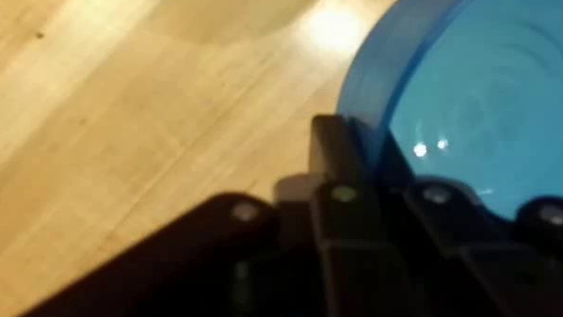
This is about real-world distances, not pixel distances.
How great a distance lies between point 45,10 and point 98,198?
0.09 m

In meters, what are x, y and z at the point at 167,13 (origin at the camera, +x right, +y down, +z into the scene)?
(-0.046, -0.058, 0.268)

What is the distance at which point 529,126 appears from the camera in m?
0.21

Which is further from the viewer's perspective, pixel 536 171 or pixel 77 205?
pixel 77 205

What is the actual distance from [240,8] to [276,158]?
74mm

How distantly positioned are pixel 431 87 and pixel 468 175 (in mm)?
31

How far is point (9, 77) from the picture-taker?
261 millimetres

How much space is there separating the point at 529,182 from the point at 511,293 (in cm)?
12.8

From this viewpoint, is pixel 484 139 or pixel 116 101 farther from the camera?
pixel 116 101

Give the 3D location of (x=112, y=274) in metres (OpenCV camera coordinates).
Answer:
(-0.025, 0.017, 0.102)

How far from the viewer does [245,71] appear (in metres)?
0.29

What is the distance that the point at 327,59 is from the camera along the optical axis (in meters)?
0.30

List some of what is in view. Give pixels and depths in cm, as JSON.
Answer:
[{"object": "table", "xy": [152, 146], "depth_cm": 29.4}]

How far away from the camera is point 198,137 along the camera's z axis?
0.980ft

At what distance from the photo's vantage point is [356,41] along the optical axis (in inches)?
11.85

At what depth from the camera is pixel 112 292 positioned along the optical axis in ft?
0.32

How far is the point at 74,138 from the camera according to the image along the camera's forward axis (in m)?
0.28

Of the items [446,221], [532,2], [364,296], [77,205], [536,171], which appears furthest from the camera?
[77,205]
